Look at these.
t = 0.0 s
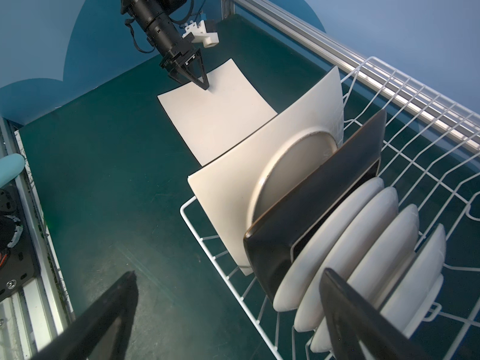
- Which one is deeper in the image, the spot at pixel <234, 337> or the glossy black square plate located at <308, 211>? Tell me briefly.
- Looks like the spot at pixel <234, 337>.
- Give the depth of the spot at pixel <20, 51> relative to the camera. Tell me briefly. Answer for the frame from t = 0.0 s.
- 402 millimeters from the camera.
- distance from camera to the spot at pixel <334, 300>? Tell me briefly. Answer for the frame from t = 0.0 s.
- Maybe 89 millimeters.
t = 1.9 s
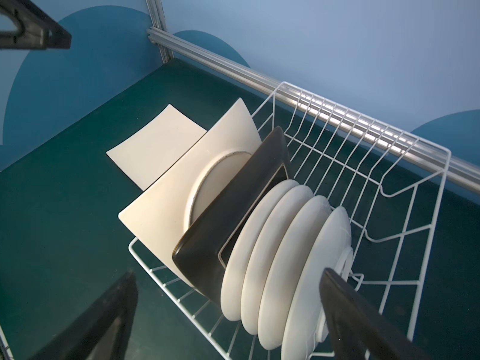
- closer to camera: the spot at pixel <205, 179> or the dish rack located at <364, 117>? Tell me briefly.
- That would be the spot at pixel <205, 179>.
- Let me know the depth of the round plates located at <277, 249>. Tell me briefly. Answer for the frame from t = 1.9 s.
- That's 227 millimeters.
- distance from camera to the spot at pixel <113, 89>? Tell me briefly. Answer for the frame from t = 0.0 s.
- 504 millimeters.
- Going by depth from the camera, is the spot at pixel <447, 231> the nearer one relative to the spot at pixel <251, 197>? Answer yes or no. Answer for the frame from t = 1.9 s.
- no
